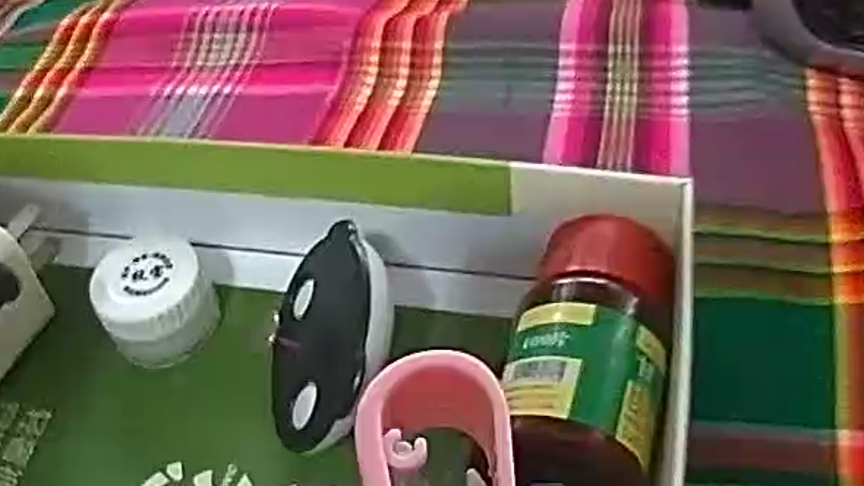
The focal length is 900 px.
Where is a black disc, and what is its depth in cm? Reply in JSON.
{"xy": [331, 349], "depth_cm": 16.9}
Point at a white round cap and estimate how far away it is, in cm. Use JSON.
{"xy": [151, 300], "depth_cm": 19.1}
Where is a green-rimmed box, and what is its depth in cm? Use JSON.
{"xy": [164, 160], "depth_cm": 20.6}
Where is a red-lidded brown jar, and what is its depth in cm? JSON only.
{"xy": [596, 363], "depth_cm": 15.4}
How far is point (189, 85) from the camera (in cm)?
29.0
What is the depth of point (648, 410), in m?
0.15
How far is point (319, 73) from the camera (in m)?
0.28
